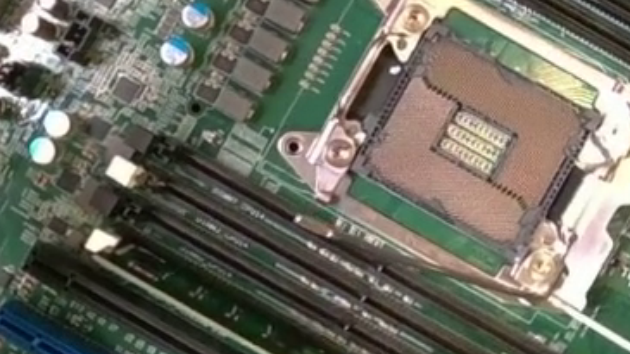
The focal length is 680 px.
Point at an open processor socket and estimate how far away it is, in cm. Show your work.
Position in the image: (485, 144)
Edge pixels: (415, 255), (538, 35)
Apparent span = √((538 - 415)² + (255 - 35)²) = 252 px
True span ≈ 7.7 cm
Distance from the camera = focal length × true span / apparent span = 680 × 7.7 / 252 = 20.8 cm
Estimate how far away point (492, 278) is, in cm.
20.7
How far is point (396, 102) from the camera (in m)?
0.206
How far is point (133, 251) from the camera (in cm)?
19.6
